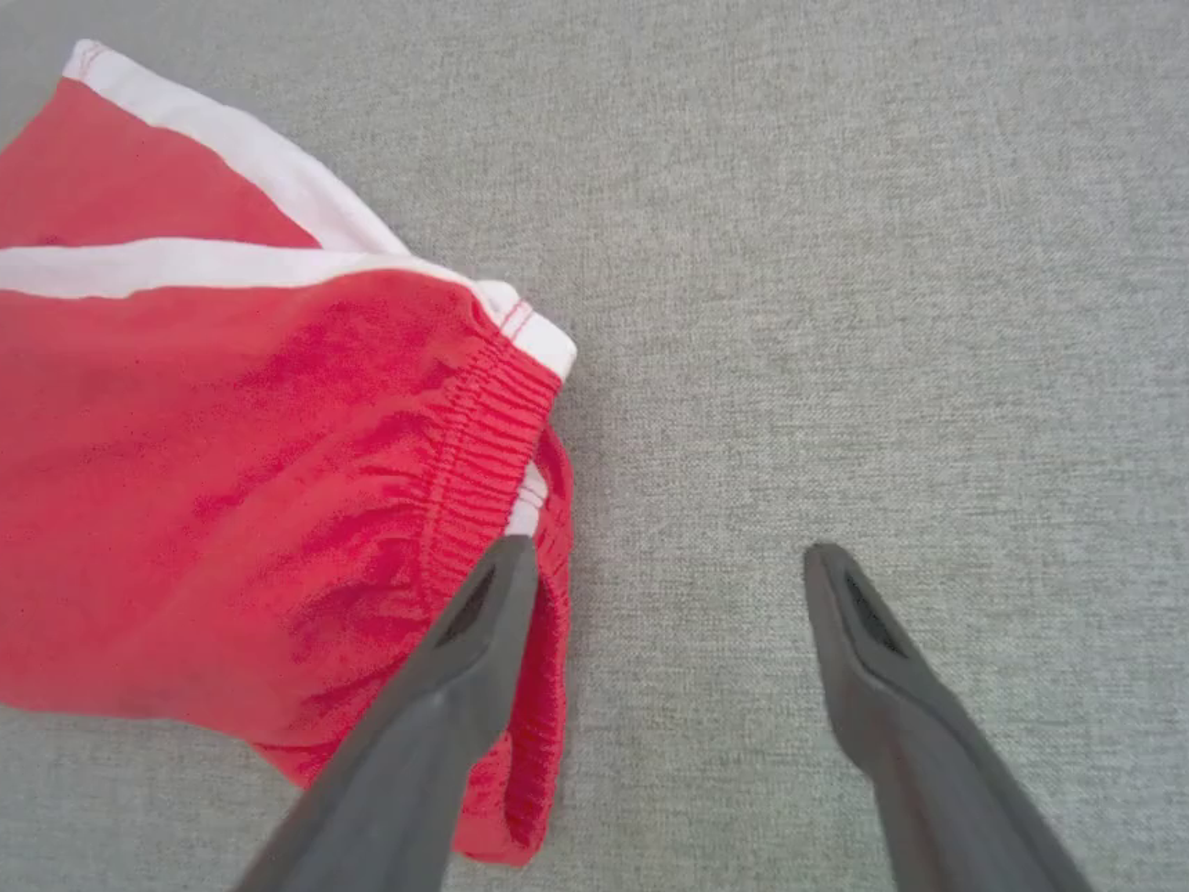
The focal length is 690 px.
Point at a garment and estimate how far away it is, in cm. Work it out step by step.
Pixel: (118, 483)
Edge pixels: (125, 716), (298, 148)
Size in the image = sqrt((298 - 125)^2 + (716 - 148)^2) = 594 px
Actual size: about 16.3 cm
Distance from the camera = focal length * actual size / size in the image = 690 * 16.3 / 594 = 18.9 cm
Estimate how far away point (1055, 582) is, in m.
0.137
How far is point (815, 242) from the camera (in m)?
0.165
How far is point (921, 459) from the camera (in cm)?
14.7
